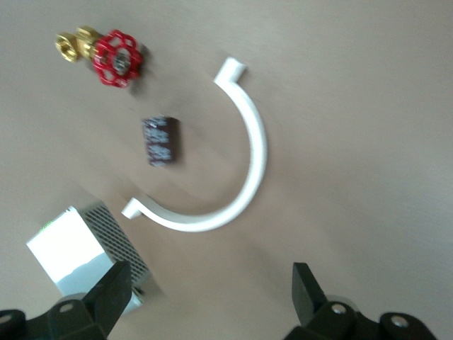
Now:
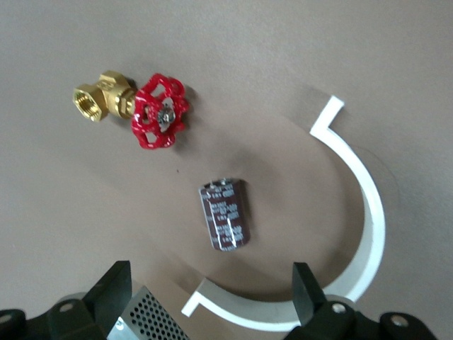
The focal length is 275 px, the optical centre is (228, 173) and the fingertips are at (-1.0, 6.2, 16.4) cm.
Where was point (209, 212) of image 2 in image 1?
[145, 135]
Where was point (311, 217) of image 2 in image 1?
[220, 150]
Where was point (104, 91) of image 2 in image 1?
[78, 39]
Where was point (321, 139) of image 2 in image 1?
[224, 89]
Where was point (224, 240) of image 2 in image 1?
[156, 157]
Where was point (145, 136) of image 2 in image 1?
[103, 73]
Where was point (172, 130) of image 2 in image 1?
[128, 75]
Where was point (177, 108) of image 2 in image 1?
[131, 58]
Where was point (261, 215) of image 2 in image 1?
[187, 147]
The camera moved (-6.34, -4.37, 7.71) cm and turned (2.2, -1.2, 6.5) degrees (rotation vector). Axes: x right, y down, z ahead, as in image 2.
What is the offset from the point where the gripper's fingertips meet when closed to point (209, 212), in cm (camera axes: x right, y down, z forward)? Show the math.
Same point in image 1: (145, 135)
Lens distortion: small
Without the rotation = (145, 135) rotated by (-2.2, 1.2, -6.5) degrees = (148, 155)
Disparity in x = 148 - 209 = -61 px
Pixels from centre = 148 - 228 = -80 px
Depth = (focal length * move right - pixels from centre * move ahead) / disparity = (275 * (-6.34) - (-80) * 7.71) / (-61) = (-1743.5 - (-616.8)) / (-61) = -1126.7 / (-61) = 18.5 cm
Right of the camera = (x - centre x) * depth / focal length = (209 - 228) * 18.5 / 275 = -1.3 cm
Down from the camera = (y - centre y) * depth / focal length = (212 - 173) * 18.5 / 275 = 2.6 cm
Offset = (right, down, depth) - fingertips = (-1.3, 2.6, 18.5) - (-1.0, 6.2, 16.4) = (-0.3, -3.6, 2.1) cm
Would the fingertips close on that exact spot? no
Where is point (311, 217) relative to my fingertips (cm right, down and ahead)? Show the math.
Same point in image 1: (220, 150)
Lens distortion: small
Without the rotation = (220, 150) rotated by (-2.2, 1.2, -6.5) degrees = (224, 161)
Disparity in x = 224 - 311 = -87 px
Pixels from centre = 224 - 228 = -4 px
Depth = (focal length * move right - pixels from centre * move ahead) / disparity = (275 * (-6.34) - (-4) * 7.71) / (-87) = (-1743.5 - (-30.84)) / (-87) = -1712.66 / (-87) = 19.7 cm
Right of the camera = (x - centre x) * depth / focal length = (311 - 228) * 19.7 / 275 = 5.9 cm
Down from the camera = (y - centre y) * depth / focal length = (217 - 173) * 19.7 / 275 = 3.2 cm
Offset = (right, down, depth) - fingertips = (5.9, 3.2, 19.7) - (-1.0, 6.2, 16.4) = (6.9, -3.0, 3.3) cm
Would the fingertips close on that exact spot? no
